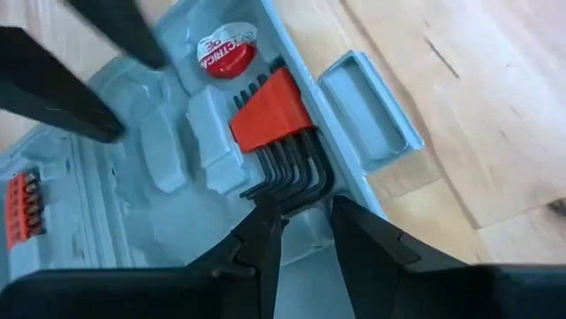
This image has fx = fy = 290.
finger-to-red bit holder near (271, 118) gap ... 4.2 cm.
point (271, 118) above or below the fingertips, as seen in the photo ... Above.
